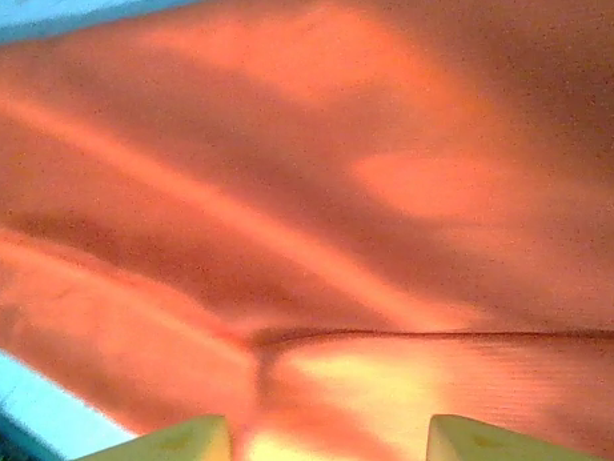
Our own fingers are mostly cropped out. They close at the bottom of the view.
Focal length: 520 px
Say the move that gets the fingers lined up with the orange cloth at pixel (328, 212).
Move 1 mm to the right and 9 mm up.

Please estimate how far the orange cloth at pixel (328, 212) lies ahead of the gripper tips along its pointing axis.
Approx. 85 mm.

